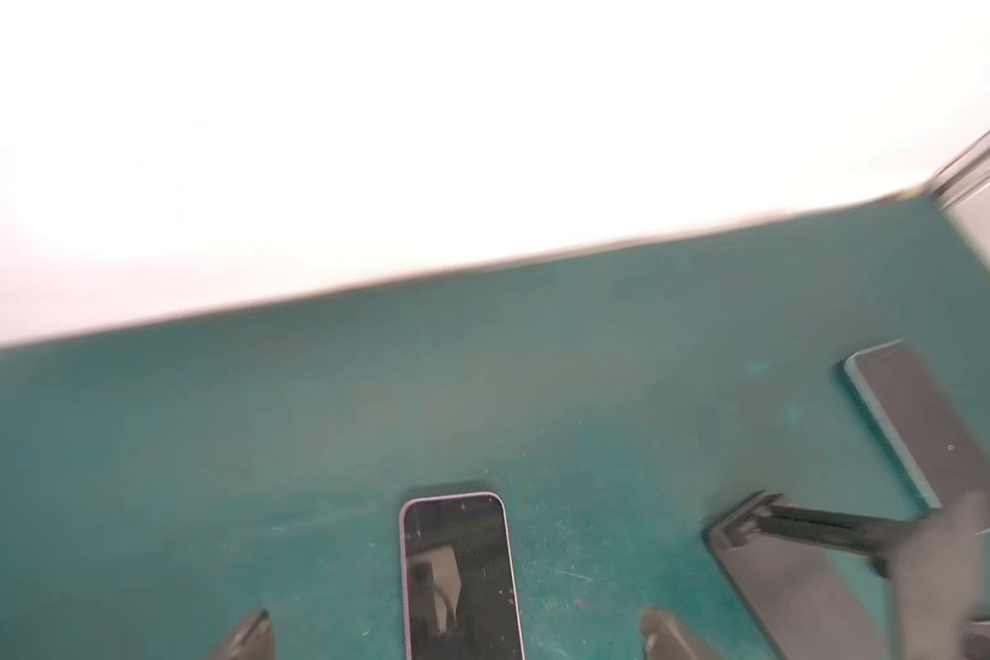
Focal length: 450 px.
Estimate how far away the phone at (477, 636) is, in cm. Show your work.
Real size ≈ 7.4 cm
Endpoints: (406, 643), (520, 632)
Size in pixels = √((520 − 406)² + (643 − 632)²) = 115 px
Distance = focal length × real size ÷ size in pixels = 450 × 7.4 ÷ 115 = 29.0 cm
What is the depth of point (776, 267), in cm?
42.9
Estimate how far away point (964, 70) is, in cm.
35.8
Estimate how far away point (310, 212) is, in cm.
30.9
